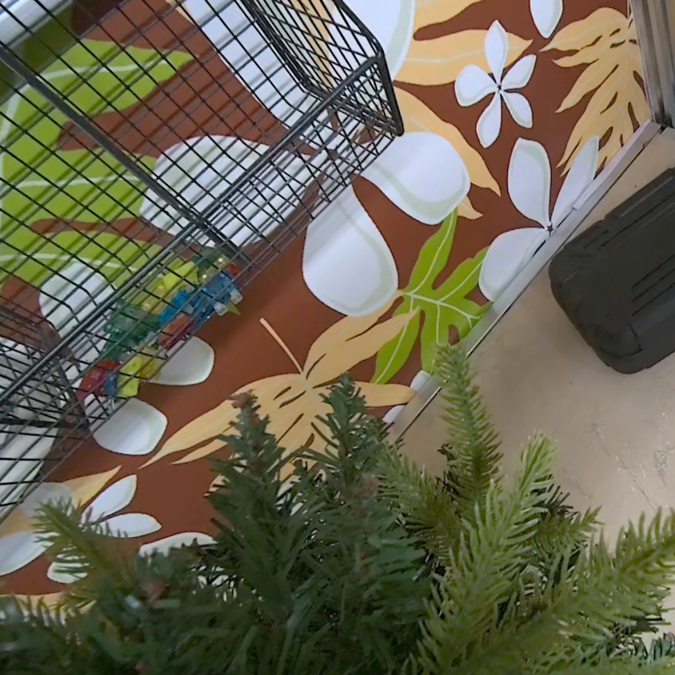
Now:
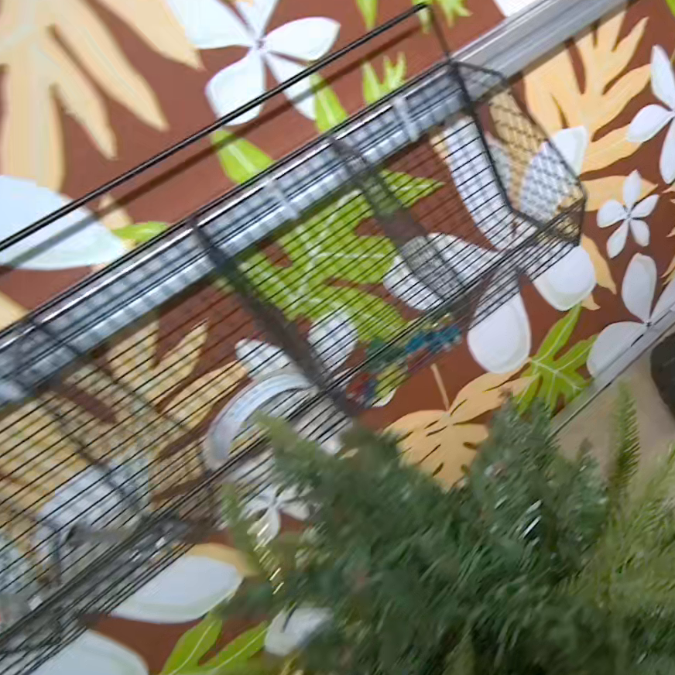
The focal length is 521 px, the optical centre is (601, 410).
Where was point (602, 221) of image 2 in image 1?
[464, 98]
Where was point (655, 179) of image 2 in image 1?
[527, 32]
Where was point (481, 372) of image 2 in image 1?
[337, 318]
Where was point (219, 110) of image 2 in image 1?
out of view
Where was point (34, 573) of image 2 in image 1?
out of view
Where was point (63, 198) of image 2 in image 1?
out of view
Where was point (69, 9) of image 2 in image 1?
out of view
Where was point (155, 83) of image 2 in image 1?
out of view
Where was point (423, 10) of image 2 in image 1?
out of view
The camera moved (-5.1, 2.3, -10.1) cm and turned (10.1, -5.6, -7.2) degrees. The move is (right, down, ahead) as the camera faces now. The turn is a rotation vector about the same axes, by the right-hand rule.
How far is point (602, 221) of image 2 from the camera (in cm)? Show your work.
In image 1: (464, 98)
Lens distortion: small, but non-square pixels can throw off triangulation
Depth: about 63.9 cm
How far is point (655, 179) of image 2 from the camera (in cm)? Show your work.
In image 1: (527, 32)
Lens distortion: small, but non-square pixels can throw off triangulation
Depth: about 66.3 cm
